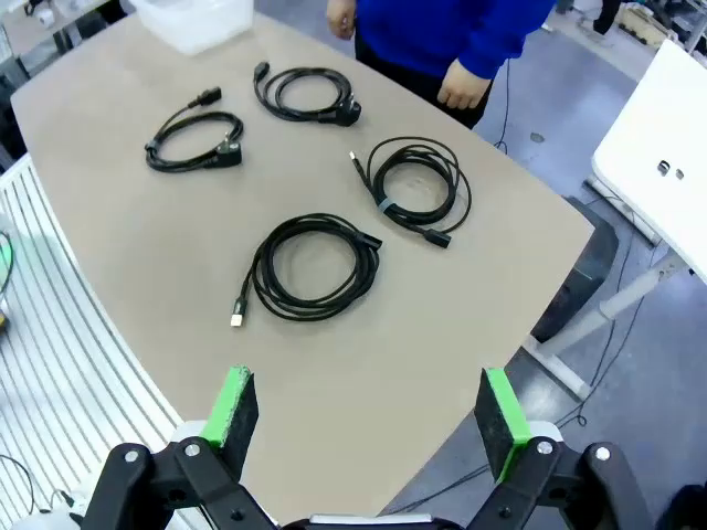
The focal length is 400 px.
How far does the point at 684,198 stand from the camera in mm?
615

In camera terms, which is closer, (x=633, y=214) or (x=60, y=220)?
(x=60, y=220)

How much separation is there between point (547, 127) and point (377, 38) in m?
1.598

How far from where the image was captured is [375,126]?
2.004 feet

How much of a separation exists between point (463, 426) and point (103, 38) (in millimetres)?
1599

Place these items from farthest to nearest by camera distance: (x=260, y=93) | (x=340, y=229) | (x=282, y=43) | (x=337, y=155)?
(x=282, y=43) > (x=260, y=93) > (x=337, y=155) > (x=340, y=229)

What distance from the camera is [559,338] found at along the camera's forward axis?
1.182m

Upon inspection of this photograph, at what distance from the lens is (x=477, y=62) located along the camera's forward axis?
2.238 ft

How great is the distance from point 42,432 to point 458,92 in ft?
3.369

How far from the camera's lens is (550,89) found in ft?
7.098

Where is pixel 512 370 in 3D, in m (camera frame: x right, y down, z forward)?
(0.560, 0.347, 1.326)

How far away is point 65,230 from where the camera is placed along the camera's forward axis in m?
0.505

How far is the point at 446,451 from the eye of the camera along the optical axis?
1211 mm

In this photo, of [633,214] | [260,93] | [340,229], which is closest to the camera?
[340,229]

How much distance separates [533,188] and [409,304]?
0.288 metres

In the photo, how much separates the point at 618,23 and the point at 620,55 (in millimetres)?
924

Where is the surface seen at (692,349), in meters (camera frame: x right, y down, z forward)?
(1.580, 0.357, 1.366)

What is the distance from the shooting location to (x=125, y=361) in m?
0.568

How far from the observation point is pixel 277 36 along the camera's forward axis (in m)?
0.727

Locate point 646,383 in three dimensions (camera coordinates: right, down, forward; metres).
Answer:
(1.209, 0.458, 1.299)

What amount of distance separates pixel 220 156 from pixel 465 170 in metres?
0.366

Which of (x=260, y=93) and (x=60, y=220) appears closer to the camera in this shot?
(x=60, y=220)

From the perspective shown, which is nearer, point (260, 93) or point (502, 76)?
point (260, 93)
